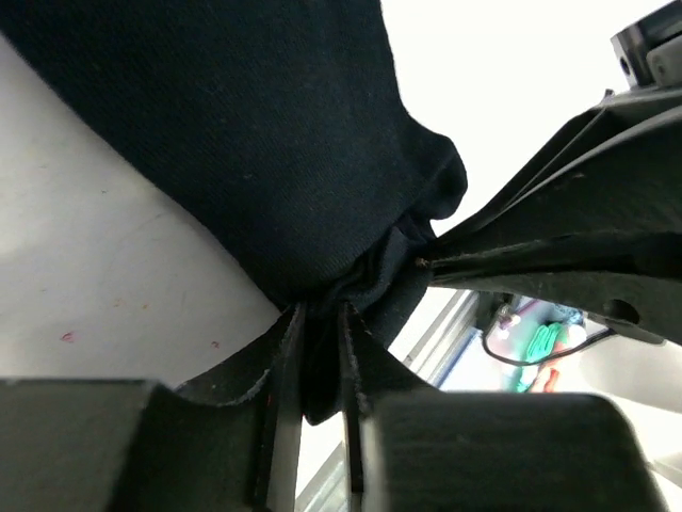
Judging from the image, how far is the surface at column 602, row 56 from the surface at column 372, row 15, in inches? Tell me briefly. Straight line: 16.3 inches.
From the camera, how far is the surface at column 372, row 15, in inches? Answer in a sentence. I'd estimate 4.9 inches.
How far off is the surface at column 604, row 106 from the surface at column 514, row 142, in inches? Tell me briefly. Roughly 6.9 inches.
